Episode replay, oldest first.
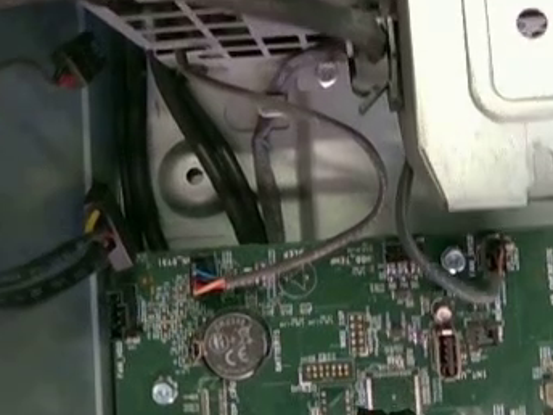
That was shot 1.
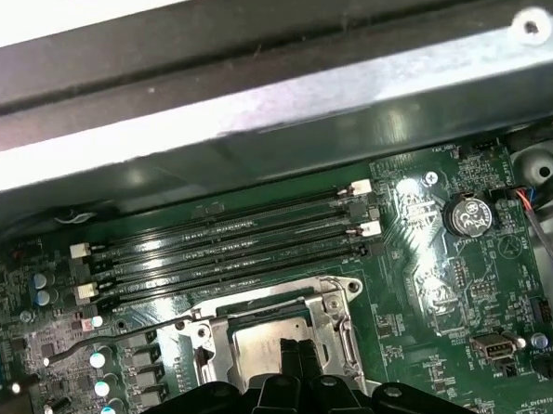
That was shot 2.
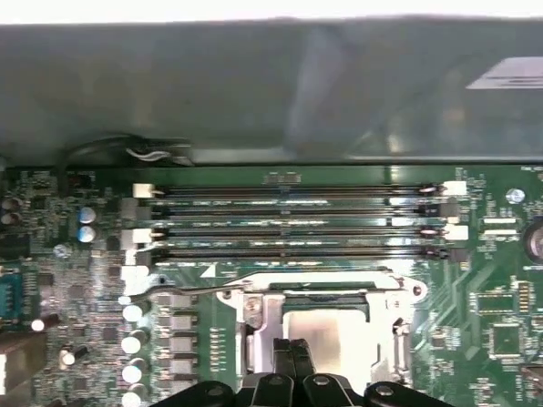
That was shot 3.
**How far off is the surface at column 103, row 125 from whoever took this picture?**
12.4 cm.

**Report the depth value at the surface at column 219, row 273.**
17.8 cm.

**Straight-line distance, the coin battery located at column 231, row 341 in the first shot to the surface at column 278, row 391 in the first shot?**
2.3 cm.

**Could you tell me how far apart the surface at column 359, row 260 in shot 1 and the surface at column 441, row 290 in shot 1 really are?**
2.8 cm.

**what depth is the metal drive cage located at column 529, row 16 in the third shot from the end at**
11.8 cm.

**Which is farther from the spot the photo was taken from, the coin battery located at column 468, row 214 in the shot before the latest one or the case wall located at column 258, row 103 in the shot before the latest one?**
The coin battery.

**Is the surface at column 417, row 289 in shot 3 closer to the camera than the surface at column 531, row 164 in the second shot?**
Yes.

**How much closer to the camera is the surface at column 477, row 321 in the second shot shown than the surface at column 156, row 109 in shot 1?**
4.0 cm.

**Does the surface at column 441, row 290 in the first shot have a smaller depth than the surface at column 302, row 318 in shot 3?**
No.

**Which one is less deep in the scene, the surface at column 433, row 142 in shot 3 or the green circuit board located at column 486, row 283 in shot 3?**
The surface at column 433, row 142 in shot 3.

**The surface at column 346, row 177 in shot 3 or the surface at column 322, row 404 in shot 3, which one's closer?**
The surface at column 322, row 404 in shot 3.

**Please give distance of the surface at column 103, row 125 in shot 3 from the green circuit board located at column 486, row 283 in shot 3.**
18.9 cm.

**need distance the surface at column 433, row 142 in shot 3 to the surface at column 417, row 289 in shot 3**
7.6 cm.

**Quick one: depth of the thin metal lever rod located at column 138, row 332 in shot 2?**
19.1 cm.

